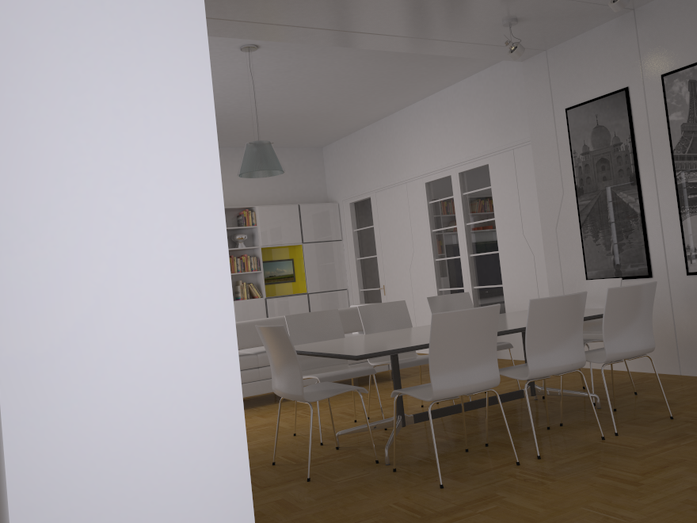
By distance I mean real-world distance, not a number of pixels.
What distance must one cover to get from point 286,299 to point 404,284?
2.09m

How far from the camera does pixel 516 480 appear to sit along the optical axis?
3.74m

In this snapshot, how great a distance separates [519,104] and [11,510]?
7.52 m

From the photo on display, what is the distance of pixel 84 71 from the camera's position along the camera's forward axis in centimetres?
124

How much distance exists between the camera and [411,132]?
32.3 ft

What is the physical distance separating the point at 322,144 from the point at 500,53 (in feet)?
17.0

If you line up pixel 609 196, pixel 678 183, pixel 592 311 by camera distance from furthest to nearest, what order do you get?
pixel 609 196 > pixel 678 183 > pixel 592 311

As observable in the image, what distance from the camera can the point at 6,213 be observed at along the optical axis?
116 cm

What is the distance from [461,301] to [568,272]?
5.12 feet

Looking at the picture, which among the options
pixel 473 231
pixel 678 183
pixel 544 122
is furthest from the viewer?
pixel 473 231

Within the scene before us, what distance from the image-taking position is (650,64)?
618 cm

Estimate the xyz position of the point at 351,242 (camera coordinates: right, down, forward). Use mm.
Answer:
(47, -323, 11612)

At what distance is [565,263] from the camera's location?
7289 mm

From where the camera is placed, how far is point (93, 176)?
1.23 m

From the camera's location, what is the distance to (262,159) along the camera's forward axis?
658cm

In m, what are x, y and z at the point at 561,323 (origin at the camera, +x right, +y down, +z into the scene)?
(1.29, 0.38, 4.23)

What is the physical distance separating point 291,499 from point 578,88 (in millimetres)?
5032

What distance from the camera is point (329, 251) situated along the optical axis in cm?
1174

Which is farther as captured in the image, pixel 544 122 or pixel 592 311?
pixel 544 122

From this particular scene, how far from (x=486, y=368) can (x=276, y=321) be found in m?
3.48

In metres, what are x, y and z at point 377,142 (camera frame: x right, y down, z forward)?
(0.44, -1.82, 10.66)

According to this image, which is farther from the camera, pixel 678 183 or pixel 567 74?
pixel 567 74

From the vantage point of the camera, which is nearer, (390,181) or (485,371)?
(485,371)
